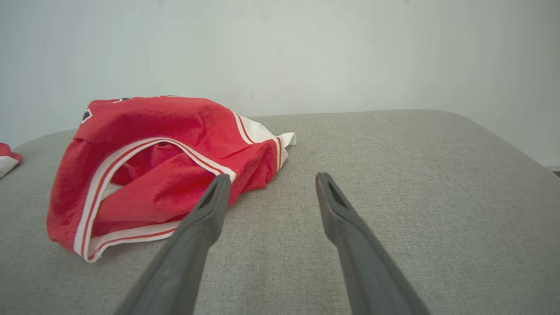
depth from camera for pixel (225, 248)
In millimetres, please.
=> Estimated at 202 millimetres.
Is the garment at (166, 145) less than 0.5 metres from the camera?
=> yes
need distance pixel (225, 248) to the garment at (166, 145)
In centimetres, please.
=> Close to 12.0 centimetres.
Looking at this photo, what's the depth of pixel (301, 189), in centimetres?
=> Around 25.0 centimetres.
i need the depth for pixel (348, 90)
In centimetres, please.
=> 57.4 centimetres.
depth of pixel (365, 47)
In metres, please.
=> Close to 0.514 metres.
